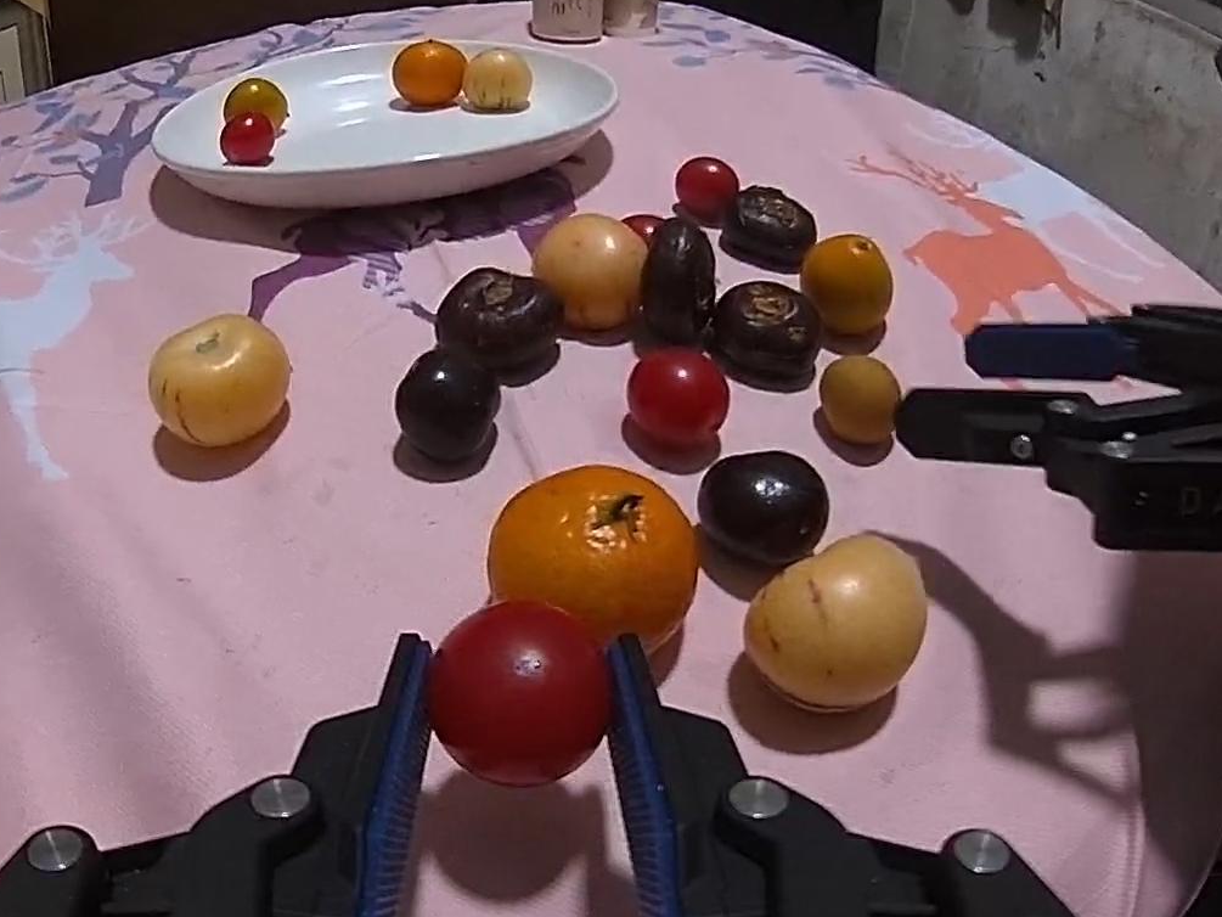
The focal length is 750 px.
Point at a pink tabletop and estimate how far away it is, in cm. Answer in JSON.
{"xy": [40, 622], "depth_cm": 16.1}
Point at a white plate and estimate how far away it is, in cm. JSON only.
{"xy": [563, 141], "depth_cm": 31.7}
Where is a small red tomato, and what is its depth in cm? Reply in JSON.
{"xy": [247, 138], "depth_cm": 34.4}
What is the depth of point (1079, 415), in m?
0.126
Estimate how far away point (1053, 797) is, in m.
0.128
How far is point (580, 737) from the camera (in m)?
0.108
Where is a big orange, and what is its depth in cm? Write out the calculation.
Position in the image: (593, 551)
Opposite edges: (498, 512), (696, 586)
Size in the image = √((696 - 498)² + (586 - 512)²) = 211 px
Real size ≈ 4.4 cm
Depth = focal length × real size / size in the image = 750 × 4.4 / 211 = 15.6 cm
